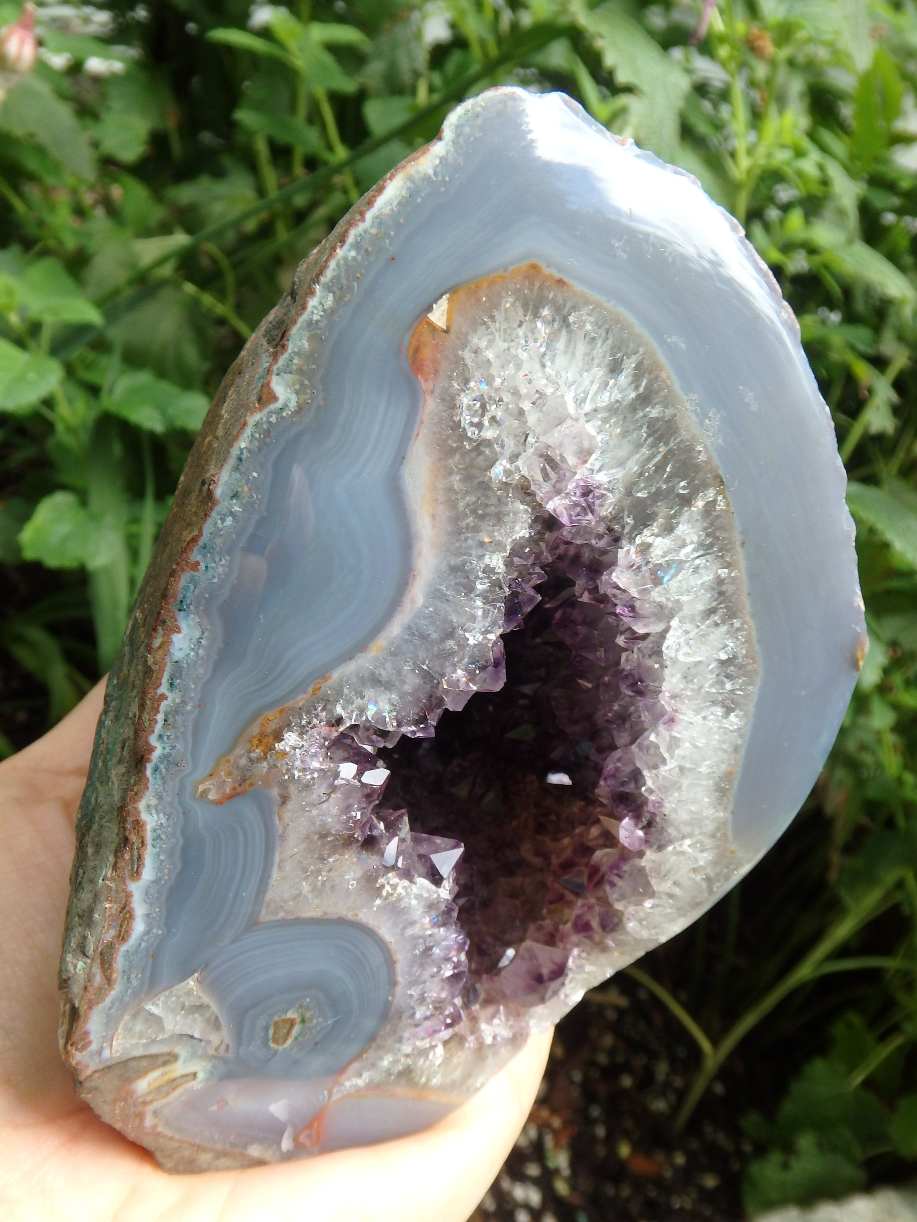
How wide is the gray banded rock where the fingers would close on it?
A. 1.0 inches
B. 0.5 inches
C. 4.1 inches
D. 2.0 inches
C. 4.1 inches
From the camera, how far is the gray banded rock?
A. 7.7 inches
B. 14.1 inches
A. 7.7 inches
What's the end-to-end length of the gray banded rock?
A. 6.5 inches
B. 3.5 inches
C. 12.0 inches
A. 6.5 inches
Estimate depth: the plant stem @ column 330, row 169.
A. 43.9 inches
B. 28.4 inches
C. 11.9 inches
D. 18.4 inches
C. 11.9 inches
